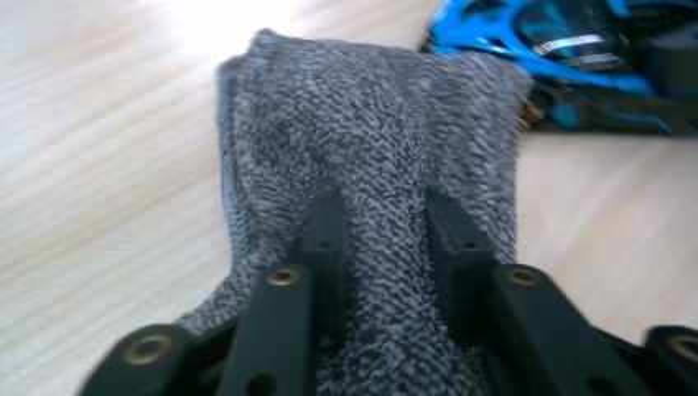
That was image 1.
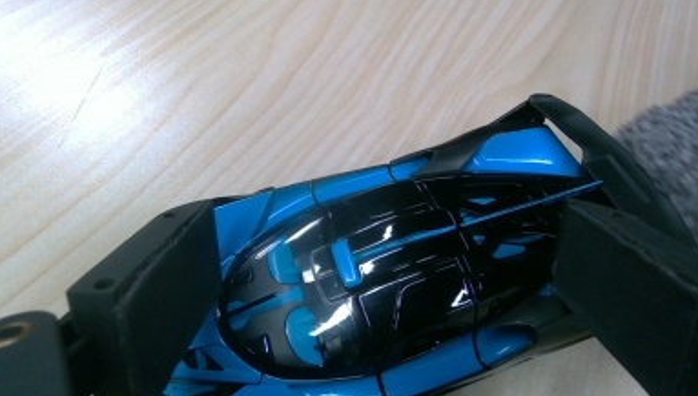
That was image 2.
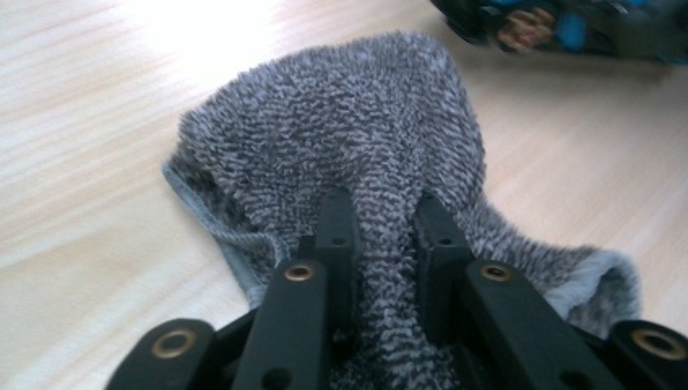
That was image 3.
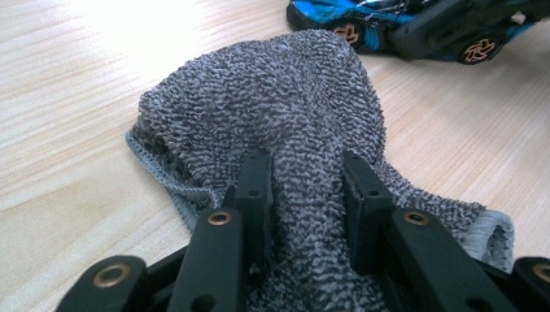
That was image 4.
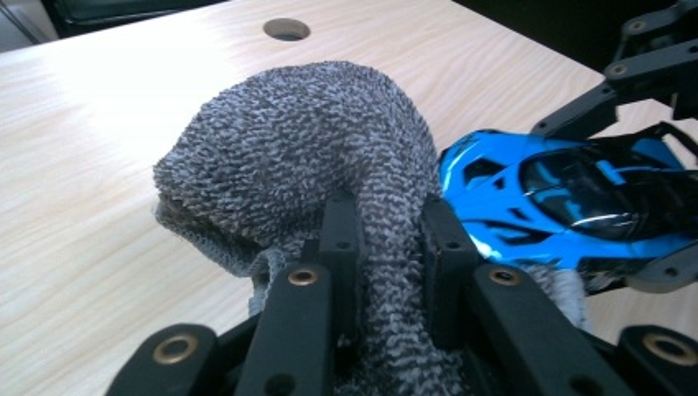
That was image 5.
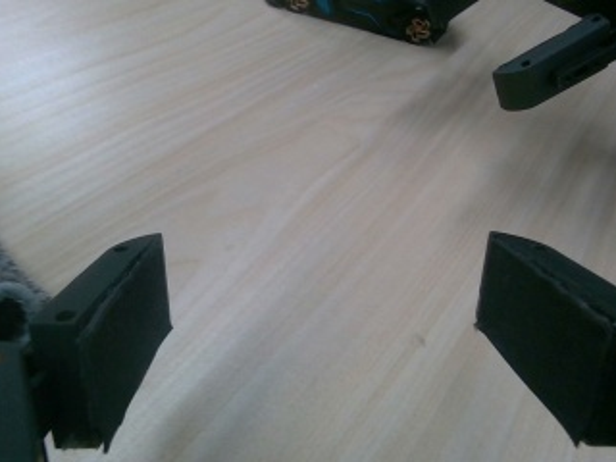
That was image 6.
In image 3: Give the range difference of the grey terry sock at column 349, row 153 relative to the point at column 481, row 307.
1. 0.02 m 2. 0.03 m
2.
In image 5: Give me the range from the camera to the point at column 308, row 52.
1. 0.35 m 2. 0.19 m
1.
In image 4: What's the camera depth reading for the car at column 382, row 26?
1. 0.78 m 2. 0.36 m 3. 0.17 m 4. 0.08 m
3.
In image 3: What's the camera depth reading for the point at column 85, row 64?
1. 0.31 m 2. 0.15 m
2.
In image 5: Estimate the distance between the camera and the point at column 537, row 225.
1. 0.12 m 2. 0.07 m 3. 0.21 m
1.
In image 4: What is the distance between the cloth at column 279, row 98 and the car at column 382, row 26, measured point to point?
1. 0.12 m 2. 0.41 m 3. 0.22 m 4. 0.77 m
1.
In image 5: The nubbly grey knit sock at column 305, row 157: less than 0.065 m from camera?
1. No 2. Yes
1.
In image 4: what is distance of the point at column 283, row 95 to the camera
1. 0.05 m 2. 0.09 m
2.
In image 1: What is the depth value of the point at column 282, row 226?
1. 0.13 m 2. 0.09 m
2.
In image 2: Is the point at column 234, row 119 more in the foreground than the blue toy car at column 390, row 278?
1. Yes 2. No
2.
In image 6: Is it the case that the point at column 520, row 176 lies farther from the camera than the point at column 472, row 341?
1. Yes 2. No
1.
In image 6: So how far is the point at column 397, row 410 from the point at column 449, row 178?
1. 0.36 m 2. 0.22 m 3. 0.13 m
3.
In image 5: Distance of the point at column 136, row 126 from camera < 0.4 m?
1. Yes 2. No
1.
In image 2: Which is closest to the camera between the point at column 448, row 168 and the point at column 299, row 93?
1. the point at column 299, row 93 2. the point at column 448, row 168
2.
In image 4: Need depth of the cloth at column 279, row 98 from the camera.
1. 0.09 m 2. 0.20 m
1.
